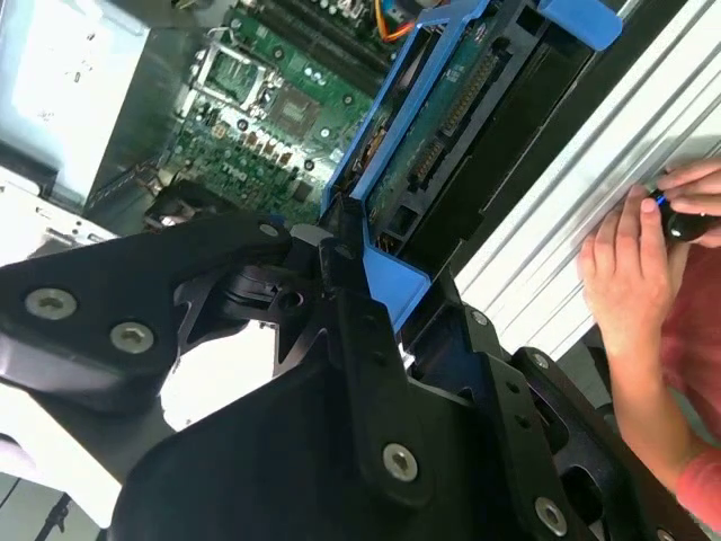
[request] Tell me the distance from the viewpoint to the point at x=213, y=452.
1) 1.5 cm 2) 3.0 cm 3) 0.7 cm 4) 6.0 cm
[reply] 4)
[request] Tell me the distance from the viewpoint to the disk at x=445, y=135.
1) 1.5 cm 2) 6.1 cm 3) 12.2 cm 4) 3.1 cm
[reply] 3)
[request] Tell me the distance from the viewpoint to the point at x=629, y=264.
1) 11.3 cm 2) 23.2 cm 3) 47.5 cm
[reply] 3)
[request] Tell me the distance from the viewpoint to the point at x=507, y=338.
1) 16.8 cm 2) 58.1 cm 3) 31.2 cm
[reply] 2)
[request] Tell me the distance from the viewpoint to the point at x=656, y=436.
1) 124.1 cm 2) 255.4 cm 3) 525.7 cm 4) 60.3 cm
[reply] 4)
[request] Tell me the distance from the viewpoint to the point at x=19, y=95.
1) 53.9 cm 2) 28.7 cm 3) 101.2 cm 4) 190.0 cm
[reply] 2)
